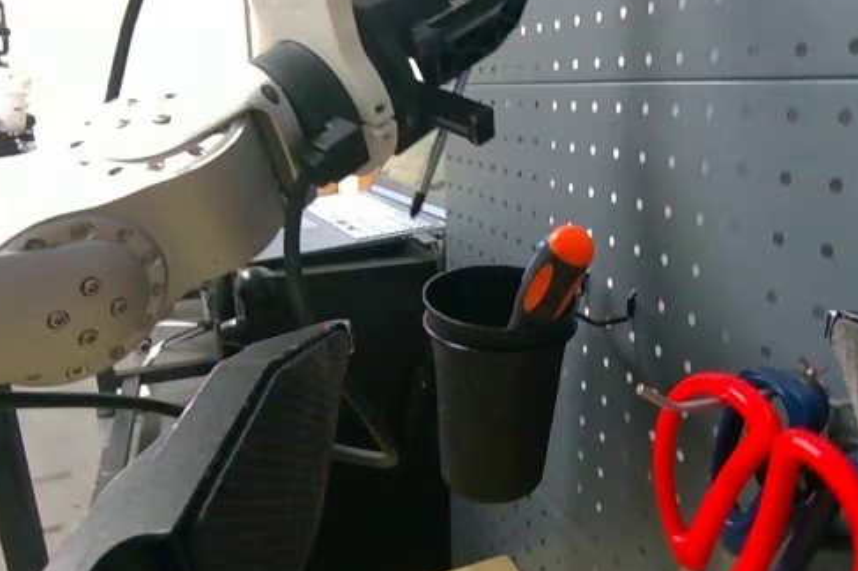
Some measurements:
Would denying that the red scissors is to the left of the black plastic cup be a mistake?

no

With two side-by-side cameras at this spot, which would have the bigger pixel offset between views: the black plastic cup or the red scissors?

the red scissors

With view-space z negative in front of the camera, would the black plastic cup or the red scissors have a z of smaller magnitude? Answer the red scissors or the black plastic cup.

the red scissors

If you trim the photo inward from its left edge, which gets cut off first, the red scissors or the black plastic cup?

the black plastic cup

